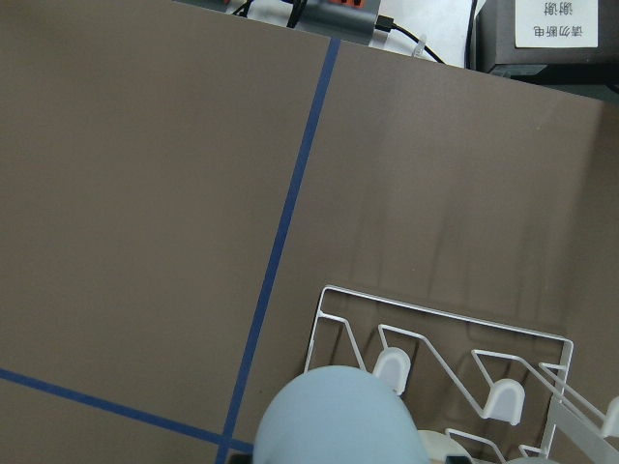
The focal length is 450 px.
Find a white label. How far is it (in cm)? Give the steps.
Pixel: (546, 24)
Endpoints: (515, 24), (597, 24)
Span in the image = 597 − 515 = 82 px
Actual span ≈ 7.9 cm
Depth = focal length × actual span ÷ span in the image = 450 × 7.9 ÷ 82 = 43.4 cm
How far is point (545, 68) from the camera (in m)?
0.450
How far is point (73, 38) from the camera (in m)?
0.439
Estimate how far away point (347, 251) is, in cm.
42.2
